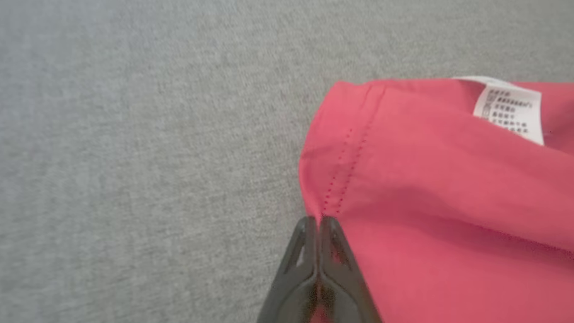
Looking at this photo, what's the depth of the shirt at x=482, y=260? (in centimeters) Answer: 9.2 cm
If I drew a straight line from the spot at pixel x=542, y=110 to the shirt at x=482, y=260, how long would it be? (in centimeters) Answer: 7.1 cm
Work out how far the spot at pixel x=298, y=76 is from the camera's viewpoint. (in centimeters) Answer: 14.4 cm
Camera distance of the spot at pixel x=132, y=258? (in centimeters) Answer: 9.9 cm
what depth is the spot at pixel x=542, y=110 at
(in centimeters) Answer: 11.6 cm
How far is the spot at pixel x=380, y=95 from the spot at pixel x=545, y=115? (in centimeters) Answer: 7.5 cm
For the log: distance between the spot at pixel x=415, y=241 and the spot at pixel x=132, y=258? (in centimeters) Answer: 9.2 cm
